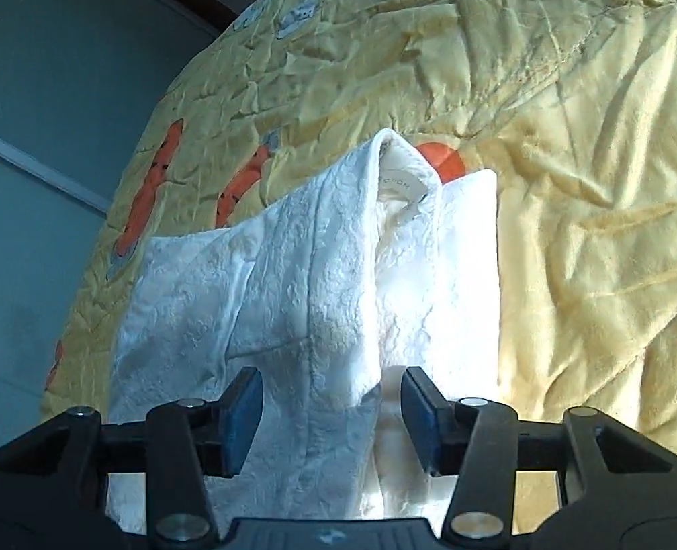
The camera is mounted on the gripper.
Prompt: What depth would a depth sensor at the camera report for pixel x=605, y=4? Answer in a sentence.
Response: Pixel x=605, y=4 sits about 19.3 cm away.

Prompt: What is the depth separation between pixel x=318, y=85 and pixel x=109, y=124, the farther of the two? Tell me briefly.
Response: By about 78.0 cm.

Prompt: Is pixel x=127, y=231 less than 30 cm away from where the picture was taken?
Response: nope

